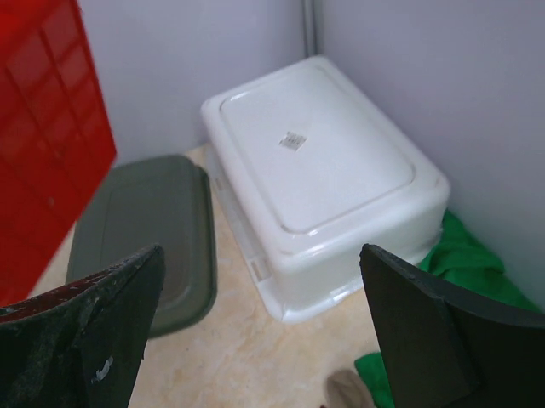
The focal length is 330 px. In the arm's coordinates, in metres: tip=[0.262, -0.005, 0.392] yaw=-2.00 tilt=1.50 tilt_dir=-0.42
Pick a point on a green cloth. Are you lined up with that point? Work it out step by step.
Green cloth: at (458, 259)
Spot straight below the gripper: (316, 382)
Offset right in the image ≈ 0.215 m
Offset up in the image ≈ 0.142 m
Image right, in the arm's axes = (cos(yaw), sin(yaw)) = (cos(-2.00), sin(-2.00)) = (-0.416, -0.909)
Image up, in the arm's axes = (-sin(yaw), cos(yaw)) = (0.909, -0.416)
Move = offset right × image right + offset up × image up = 0.215 × (-0.416, -0.909) + 0.142 × (0.909, -0.416) = (0.040, -0.255) m
Goal = tip + move = (0.262, -0.005) + (0.040, -0.255) = (0.302, -0.260) m
Distance to move = √(0.040² + (-0.255)²) = 0.258 m
Lined up (within 0.02 m)? 0.258 ≥ 0.02, so no
